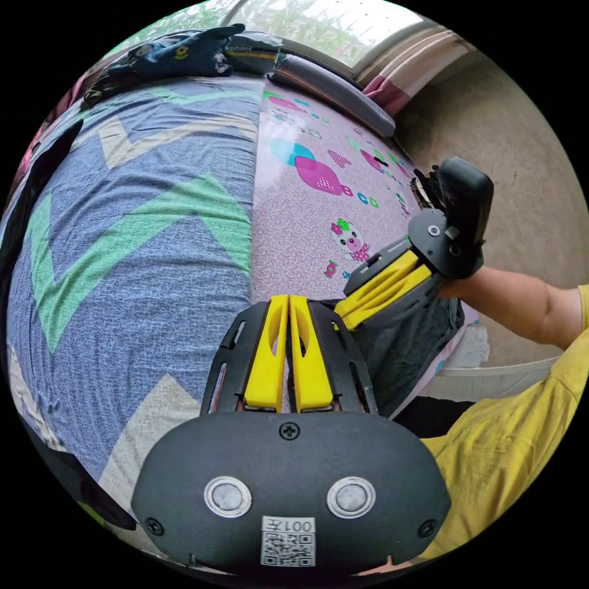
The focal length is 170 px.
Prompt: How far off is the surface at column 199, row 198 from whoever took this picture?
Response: It's roughly 227 mm from the lens.

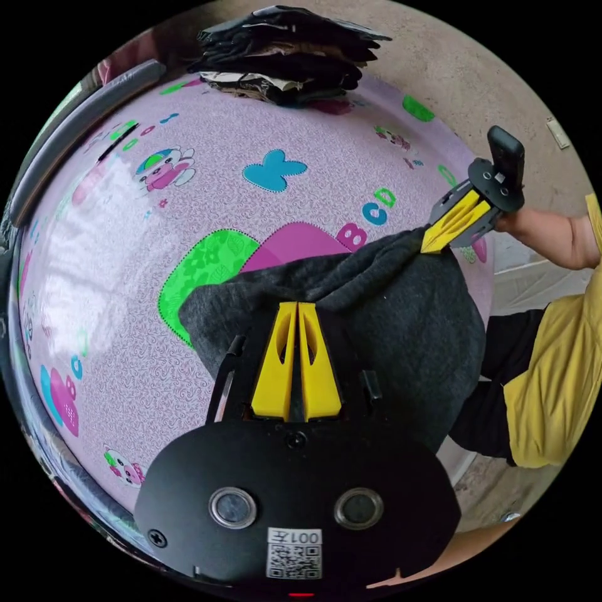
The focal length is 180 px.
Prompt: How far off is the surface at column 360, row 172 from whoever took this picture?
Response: It's roughly 243 mm from the lens.

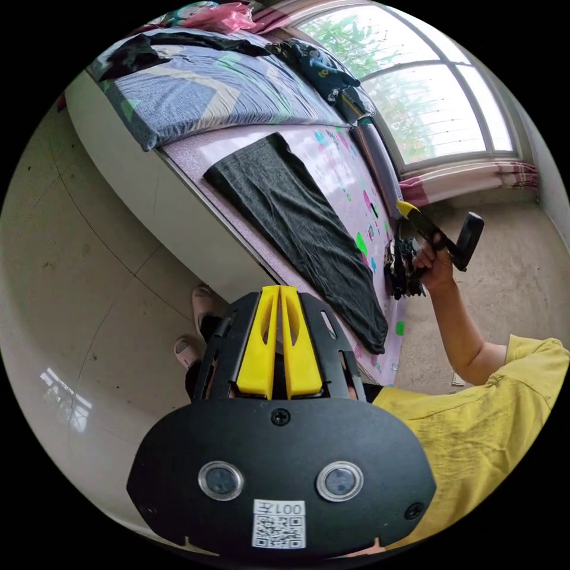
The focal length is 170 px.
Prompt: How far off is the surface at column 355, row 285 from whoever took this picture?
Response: It's roughly 653 mm from the lens.

